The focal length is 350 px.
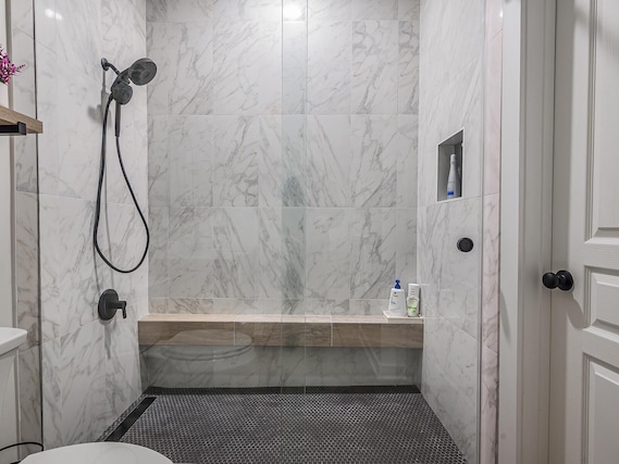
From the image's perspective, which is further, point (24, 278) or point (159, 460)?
point (24, 278)

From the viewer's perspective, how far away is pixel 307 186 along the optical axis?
1.42 meters

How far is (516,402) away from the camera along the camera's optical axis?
113 cm

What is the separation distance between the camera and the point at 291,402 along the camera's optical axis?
54.9 inches

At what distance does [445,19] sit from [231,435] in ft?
6.22

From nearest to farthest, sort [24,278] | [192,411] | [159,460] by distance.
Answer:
[159,460], [24,278], [192,411]

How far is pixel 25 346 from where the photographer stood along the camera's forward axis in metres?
1.15

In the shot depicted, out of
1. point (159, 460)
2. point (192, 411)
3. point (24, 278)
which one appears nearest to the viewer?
point (159, 460)

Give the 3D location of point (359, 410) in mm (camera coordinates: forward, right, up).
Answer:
(1420, 204, -729)

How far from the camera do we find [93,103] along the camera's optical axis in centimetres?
135

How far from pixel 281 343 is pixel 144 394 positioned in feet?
1.96

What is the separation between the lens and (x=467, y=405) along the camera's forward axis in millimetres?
1368

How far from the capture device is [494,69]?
1.22 metres

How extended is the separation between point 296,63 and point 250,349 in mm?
1161

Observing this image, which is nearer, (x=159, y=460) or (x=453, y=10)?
(x=159, y=460)

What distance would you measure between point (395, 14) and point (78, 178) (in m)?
1.44

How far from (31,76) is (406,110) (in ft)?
4.49

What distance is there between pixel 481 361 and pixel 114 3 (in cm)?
198

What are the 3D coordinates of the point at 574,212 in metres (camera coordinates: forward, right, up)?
(1.02, 0.77, 0.06)

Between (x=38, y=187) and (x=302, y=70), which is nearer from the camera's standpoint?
(x=38, y=187)

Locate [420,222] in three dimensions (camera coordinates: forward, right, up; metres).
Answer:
(1.49, 0.47, 0.04)

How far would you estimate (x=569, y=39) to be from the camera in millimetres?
1036

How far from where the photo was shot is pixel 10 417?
1.09 meters
